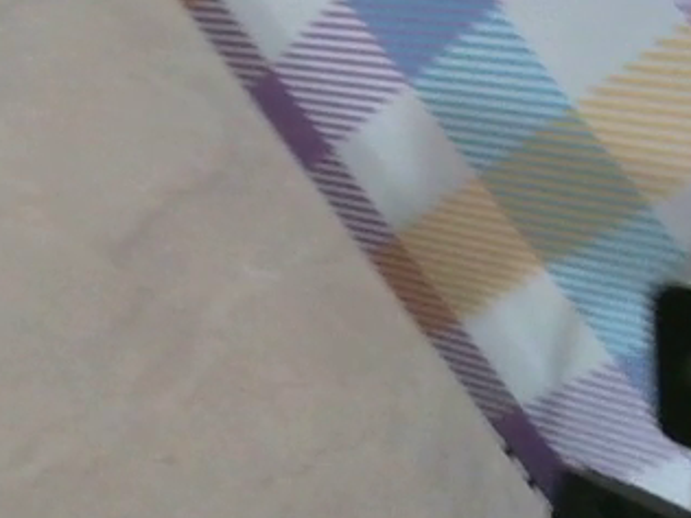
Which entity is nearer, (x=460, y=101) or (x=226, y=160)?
(x=226, y=160)

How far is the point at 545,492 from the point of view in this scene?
731 mm

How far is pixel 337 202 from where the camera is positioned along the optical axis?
29.44 inches

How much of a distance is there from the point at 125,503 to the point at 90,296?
0.386 feet

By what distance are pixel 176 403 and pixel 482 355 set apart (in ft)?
1.10

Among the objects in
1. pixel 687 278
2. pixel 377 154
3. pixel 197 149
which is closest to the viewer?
pixel 687 278

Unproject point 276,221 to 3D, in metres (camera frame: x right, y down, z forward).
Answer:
(-0.050, -0.026, 0.611)

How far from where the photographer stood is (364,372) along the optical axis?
590 mm

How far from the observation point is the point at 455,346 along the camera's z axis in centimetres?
74.0

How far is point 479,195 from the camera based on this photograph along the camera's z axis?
687 millimetres

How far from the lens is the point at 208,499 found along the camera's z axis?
448mm

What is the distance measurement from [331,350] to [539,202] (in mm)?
204

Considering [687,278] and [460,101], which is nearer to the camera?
[687,278]

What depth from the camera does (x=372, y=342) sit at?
61.5 cm

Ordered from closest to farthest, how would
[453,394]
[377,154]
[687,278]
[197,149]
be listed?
[687,278] < [197,149] < [453,394] < [377,154]

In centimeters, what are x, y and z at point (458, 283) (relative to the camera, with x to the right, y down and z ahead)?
(9.0, 2.0, 72.0)

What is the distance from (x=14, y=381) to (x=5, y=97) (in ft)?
0.61

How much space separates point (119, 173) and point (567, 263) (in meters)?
0.34

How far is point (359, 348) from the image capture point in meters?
0.60

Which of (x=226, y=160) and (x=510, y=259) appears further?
(x=510, y=259)

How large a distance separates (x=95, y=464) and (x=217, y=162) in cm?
25.6

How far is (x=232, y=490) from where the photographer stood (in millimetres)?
462

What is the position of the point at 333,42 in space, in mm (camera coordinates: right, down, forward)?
(-11, -173, 701)
